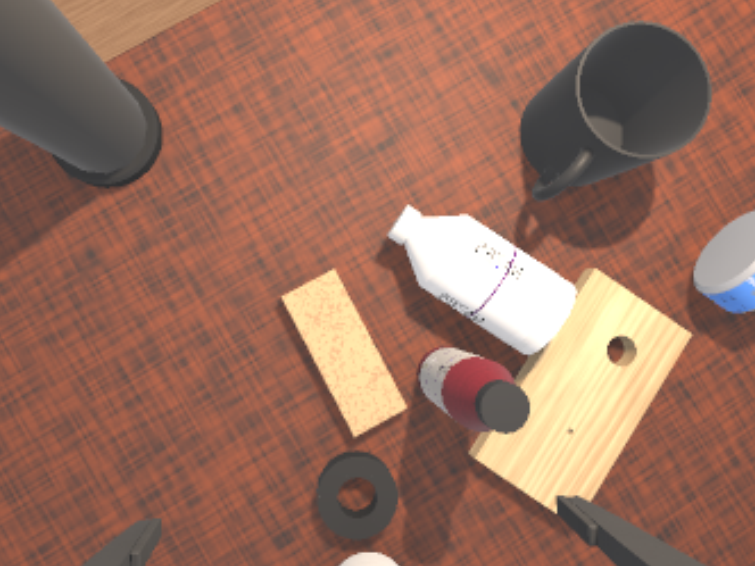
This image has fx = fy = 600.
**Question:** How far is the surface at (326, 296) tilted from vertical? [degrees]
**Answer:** 90 deg

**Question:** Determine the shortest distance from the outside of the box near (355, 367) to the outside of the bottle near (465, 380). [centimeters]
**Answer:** 1.8 cm

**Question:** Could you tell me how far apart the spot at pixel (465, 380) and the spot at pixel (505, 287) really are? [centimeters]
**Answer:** 9.4 cm

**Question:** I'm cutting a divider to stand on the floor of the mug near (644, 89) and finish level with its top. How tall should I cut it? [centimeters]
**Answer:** 11.3 cm

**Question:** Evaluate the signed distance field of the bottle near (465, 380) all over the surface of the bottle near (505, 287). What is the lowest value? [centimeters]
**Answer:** 2.4 cm

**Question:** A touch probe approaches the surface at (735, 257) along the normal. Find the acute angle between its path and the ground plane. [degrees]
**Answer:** 0 deg

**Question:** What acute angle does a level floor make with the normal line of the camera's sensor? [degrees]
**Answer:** 83 deg

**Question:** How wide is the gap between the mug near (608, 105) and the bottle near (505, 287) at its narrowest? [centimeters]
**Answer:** 4.0 cm

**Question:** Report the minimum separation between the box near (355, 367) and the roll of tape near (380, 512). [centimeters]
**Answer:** 1.5 cm

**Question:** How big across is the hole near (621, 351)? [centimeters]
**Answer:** 2.6 cm

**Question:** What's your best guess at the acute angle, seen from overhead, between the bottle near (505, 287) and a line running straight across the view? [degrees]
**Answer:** 33 deg

